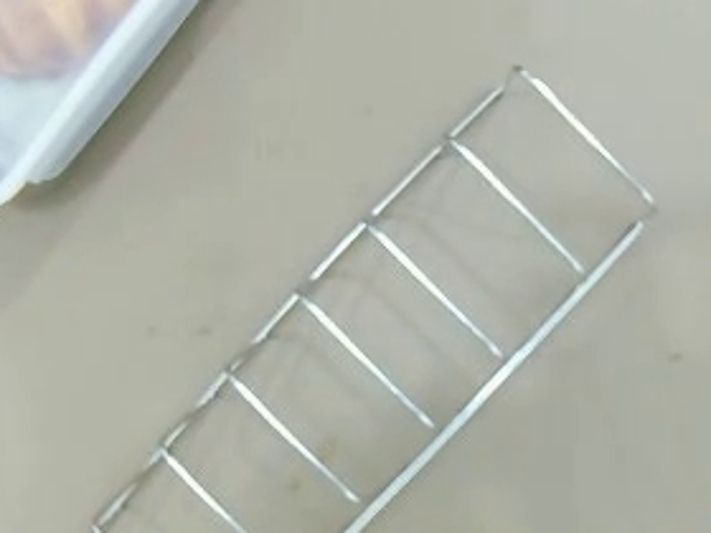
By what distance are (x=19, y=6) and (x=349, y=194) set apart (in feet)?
0.69

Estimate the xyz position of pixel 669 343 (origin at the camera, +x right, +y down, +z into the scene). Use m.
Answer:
(0.139, 0.033, 0.394)

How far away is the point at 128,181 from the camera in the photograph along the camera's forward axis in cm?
44.5

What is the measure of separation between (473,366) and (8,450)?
242mm

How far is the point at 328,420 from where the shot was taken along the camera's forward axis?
1.378ft

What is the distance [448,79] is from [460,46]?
0.67 inches

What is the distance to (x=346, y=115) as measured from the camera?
427 mm

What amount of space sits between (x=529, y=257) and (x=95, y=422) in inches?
8.82

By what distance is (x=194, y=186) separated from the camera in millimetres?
438

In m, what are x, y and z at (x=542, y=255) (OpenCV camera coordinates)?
(0.083, -0.006, 0.407)

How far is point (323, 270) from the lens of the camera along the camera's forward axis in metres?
0.42

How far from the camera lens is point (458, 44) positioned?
0.42m

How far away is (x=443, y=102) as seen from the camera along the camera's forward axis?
0.42 meters

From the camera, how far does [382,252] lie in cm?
42.0

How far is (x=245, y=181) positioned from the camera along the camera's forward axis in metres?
0.43

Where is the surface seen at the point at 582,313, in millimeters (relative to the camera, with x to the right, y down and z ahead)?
(101, 20, 402)

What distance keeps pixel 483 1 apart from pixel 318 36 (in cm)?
7.9

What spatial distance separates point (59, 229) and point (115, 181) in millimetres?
38
